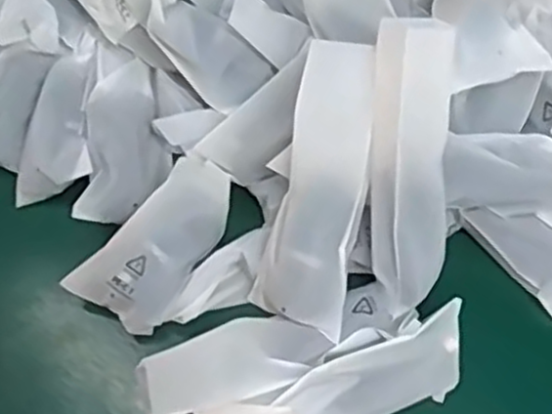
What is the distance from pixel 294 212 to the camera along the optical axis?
40.0 cm

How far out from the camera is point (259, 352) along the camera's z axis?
0.387 meters

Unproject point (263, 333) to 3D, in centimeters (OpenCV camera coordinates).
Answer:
(-0.6, 6.6, 39.3)

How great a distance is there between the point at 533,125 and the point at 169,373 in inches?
9.68

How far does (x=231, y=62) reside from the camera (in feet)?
1.470

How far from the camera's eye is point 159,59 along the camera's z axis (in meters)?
0.482

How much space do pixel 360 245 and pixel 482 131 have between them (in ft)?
0.317

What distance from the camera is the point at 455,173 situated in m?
0.409

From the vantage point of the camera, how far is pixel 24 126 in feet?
1.582

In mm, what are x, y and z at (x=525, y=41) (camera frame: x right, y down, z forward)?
(136, -90, 395)

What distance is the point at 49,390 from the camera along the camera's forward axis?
0.431 m

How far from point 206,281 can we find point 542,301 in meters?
0.191

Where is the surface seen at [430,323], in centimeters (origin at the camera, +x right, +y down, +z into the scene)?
(8.3, 6.2, 39.4)

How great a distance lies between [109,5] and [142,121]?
0.247ft

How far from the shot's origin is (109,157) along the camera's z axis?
1.510ft

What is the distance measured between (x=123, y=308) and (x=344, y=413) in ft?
0.450

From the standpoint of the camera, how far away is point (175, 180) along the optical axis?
1.464 ft
